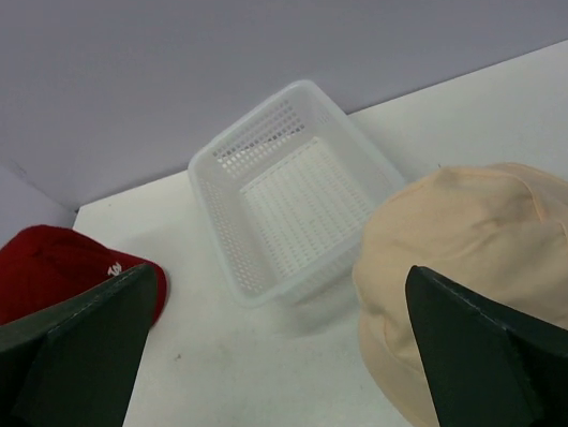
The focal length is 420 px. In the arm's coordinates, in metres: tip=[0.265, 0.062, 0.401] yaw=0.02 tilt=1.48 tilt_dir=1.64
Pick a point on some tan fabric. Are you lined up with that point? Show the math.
Tan fabric: at (508, 231)
Where the gripper would land if lowered vertically: (462, 423)
Error right in the image ~ 0.087 m
Error up in the image ~ 0.075 m
Image right, in the arm's axes = (cos(yaw), sin(yaw)) = (cos(0.02), sin(0.02)) = (1.000, 0.020)
Image up, in the arm's axes = (-sin(yaw), cos(yaw)) = (-0.020, 1.000)
Move = error right * image right + error up * image up = 0.087 * (1.000, 0.020) + 0.075 * (-0.020, 1.000) = (0.085, 0.077) m
Goal = tip + move = (0.265, 0.062) + (0.085, 0.077) = (0.350, 0.139) m
Length of the move = sqrt(0.085**2 + 0.077**2) = 0.115 m
Lined up (within 0.02 m)? 0.115 >= 0.02, so no
